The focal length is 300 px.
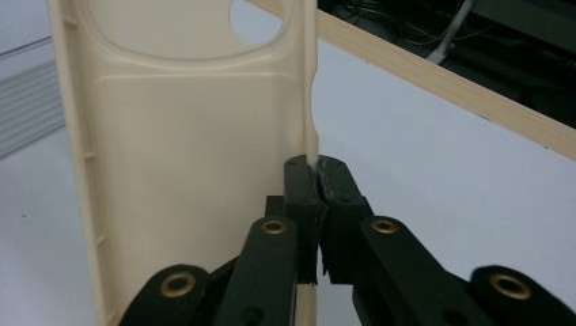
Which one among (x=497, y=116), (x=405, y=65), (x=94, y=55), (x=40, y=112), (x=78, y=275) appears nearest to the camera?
(x=94, y=55)

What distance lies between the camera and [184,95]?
0.096 meters

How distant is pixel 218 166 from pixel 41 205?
0.629 ft

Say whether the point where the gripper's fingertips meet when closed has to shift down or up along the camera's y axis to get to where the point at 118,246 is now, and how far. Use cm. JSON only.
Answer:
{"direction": "down", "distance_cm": 2.2}

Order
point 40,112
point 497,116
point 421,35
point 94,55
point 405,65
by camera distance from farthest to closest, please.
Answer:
1. point 421,35
2. point 405,65
3. point 497,116
4. point 40,112
5. point 94,55

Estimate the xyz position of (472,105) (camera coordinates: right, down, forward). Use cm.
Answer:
(22.4, -6.9, 35.6)

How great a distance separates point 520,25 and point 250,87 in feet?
5.115

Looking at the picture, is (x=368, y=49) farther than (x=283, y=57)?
Yes

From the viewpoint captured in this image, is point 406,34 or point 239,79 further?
point 406,34

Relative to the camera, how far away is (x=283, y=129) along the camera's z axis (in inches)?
3.86

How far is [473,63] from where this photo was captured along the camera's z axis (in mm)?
1444

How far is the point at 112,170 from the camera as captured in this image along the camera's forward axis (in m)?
0.097

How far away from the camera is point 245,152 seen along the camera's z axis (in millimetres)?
99

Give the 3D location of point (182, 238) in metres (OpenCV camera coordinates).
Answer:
(-0.036, 0.026, 0.101)

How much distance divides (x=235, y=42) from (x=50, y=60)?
0.313 m

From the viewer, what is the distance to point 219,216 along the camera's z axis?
10.1 cm

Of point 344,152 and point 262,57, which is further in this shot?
point 344,152

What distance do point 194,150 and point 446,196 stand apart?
0.224 meters

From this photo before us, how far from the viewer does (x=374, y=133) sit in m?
0.281

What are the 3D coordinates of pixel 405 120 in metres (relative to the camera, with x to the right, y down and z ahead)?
(0.119, -0.043, 0.297)

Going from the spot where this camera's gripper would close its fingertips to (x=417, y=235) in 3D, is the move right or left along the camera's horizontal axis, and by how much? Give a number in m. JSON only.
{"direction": "right", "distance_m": 0.090}

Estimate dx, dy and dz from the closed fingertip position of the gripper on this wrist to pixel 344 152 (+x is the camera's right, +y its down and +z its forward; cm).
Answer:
(4.2, -1.5, 15.3)

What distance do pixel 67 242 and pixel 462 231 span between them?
28.6 cm

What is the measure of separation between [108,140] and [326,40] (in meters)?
0.369

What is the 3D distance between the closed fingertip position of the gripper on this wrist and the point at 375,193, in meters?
0.145

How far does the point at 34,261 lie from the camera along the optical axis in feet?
0.619

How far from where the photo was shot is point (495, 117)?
34.6 centimetres
